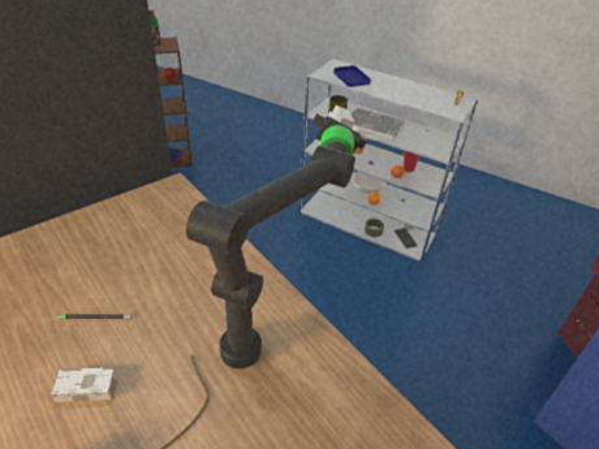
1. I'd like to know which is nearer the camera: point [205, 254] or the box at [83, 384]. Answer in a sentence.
The box at [83, 384] sits closer.
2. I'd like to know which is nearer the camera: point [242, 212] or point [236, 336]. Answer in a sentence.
Point [242, 212] sits closer.
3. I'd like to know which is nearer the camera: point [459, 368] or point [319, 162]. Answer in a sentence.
Point [319, 162] sits closer.
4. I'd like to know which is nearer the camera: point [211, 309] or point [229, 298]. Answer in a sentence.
Point [229, 298] sits closer.
